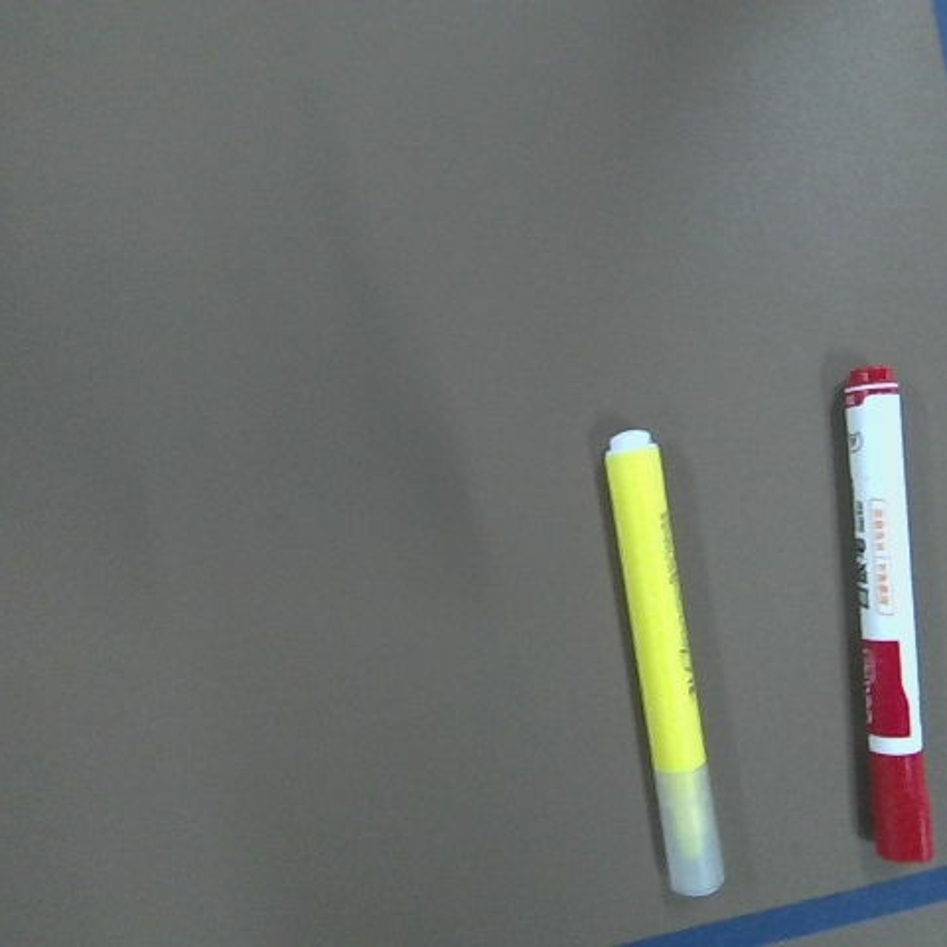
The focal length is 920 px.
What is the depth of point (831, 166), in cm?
28.7
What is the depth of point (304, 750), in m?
0.267
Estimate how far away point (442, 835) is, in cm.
26.8
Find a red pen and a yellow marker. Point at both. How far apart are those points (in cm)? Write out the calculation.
Red pen: at (871, 395), depth ≈ 27.0 cm
Yellow marker: at (634, 472), depth ≈ 26.4 cm
Gap in the image plane ≈ 7.3 cm
Depth gap = 27.0 − 26.4 = 0.6 cm
Total distance = √(gap in the image plane² + depth gap²) = √(7.3² + 0.6²) = 7.3 cm
